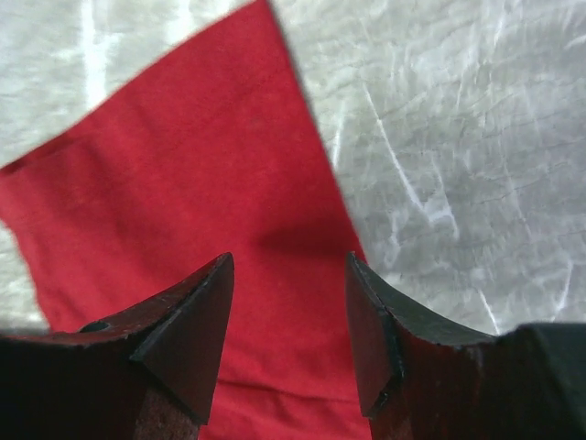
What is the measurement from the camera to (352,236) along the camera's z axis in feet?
0.49

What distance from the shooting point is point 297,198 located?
15.1cm

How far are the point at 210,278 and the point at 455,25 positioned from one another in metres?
0.11

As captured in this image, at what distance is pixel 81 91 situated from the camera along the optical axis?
0.16 meters

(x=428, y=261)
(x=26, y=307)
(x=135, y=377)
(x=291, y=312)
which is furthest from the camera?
(x=26, y=307)

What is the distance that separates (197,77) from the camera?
0.473ft

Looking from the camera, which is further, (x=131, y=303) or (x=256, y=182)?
(x=131, y=303)

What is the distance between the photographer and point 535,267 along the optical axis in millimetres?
136

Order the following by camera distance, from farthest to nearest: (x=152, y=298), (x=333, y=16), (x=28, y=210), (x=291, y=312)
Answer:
(x=28, y=210), (x=291, y=312), (x=333, y=16), (x=152, y=298)

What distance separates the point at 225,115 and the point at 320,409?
152mm

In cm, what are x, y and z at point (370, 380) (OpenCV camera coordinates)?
(1.8, 4.2, 9.3)

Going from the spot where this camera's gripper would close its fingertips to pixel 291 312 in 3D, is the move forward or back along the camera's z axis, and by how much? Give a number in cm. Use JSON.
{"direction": "forward", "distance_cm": 2.2}

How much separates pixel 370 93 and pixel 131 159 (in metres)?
0.11

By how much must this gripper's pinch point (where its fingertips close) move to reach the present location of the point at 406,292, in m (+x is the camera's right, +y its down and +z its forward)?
(0.050, 0.013, 0.004)

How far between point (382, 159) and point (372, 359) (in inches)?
2.99

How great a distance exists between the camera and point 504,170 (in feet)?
0.42

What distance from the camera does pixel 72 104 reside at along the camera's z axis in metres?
0.16

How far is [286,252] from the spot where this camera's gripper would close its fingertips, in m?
0.01

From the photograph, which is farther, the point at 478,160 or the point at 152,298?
the point at 478,160

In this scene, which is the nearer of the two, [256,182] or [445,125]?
[445,125]

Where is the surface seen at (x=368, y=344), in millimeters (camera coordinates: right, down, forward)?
(18, 33, 94)

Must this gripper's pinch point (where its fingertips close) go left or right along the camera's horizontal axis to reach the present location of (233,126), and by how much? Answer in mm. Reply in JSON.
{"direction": "left", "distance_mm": 22}

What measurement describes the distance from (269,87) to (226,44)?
0.076ft

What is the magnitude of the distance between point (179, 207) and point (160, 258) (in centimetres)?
3.1

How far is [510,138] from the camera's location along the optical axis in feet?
0.41

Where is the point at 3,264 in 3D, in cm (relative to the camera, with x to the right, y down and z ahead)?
(-17.7, 2.8, 21.3)

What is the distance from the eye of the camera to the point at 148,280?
0.613 feet
